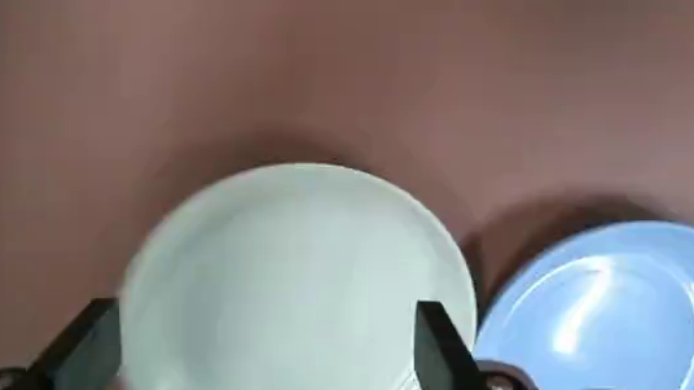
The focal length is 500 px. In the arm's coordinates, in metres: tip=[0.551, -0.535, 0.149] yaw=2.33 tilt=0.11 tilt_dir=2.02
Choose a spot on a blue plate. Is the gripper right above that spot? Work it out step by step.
Blue plate: pixel (607, 306)
Where the gripper would land: (262, 197)
Gap right in the image ≈ 0.221 m
Gap up in the image ≈ -0.081 m
Image right, in the arm's axes = (cos(yaw), sin(yaw)) = (cos(2.33), sin(2.33)) = (-0.688, 0.725)
Image up, in the arm's axes = (-sin(yaw), cos(yaw)) = (-0.725, -0.688)
Move = gap right × image right + gap up × image up = 0.221 × (-0.688, 0.725) + (-0.081) × (-0.725, -0.688) = (-0.093, 0.216) m
Goal = tip + move = (0.551, -0.535) + (-0.093, 0.216) = (0.458, -0.319) m
Distance to move = √((-0.093)² + 0.216²) = 0.235 m
Lined up (within 0.02 m)? 0.235 ≥ 0.02, so no
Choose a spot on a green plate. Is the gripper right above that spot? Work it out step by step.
Green plate: pixel (295, 293)
Where the gripper would land: (262, 197)
Gap right in the image ≈ 0.019 m
Gap up in the image ≈ -0.062 m
Image right, in the arm's axes = (cos(yaw), sin(yaw)) = (cos(2.33), sin(2.33)) = (-0.688, 0.725)
Image up, in the arm's axes = (-sin(yaw), cos(yaw)) = (-0.725, -0.688)
Move = gap right × image right + gap up × image up = 0.019 × (-0.688, 0.725) + (-0.062) × (-0.725, -0.688) = (0.032, 0.056) m
Goal = tip + move = (0.551, -0.535) + (0.032, 0.056) = (0.583, -0.479) m
Distance to move = √(0.032² + 0.056²) = 0.064 m
Lined up (within 0.02 m)? 0.064 ≥ 0.02, so no
